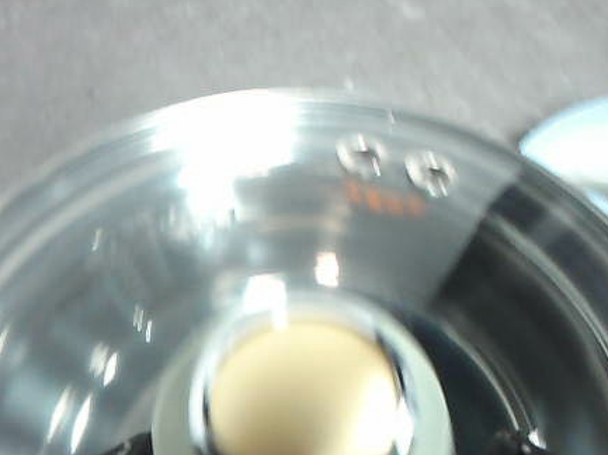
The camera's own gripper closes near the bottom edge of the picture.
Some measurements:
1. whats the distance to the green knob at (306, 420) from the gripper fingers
1 centimeter in a straight line.
